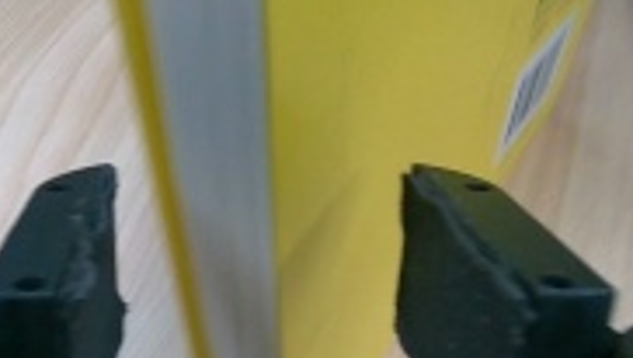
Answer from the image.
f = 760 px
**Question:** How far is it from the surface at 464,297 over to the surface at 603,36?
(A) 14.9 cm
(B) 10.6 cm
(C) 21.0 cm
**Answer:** C

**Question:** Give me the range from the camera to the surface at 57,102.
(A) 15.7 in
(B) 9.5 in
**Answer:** B

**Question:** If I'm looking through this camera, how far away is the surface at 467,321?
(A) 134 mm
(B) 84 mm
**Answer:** B

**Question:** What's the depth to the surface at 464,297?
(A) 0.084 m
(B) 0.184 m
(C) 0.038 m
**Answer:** A

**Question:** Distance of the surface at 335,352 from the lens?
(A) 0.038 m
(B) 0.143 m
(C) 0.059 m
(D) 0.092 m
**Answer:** B

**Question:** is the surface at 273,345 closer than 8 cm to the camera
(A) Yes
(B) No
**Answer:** B

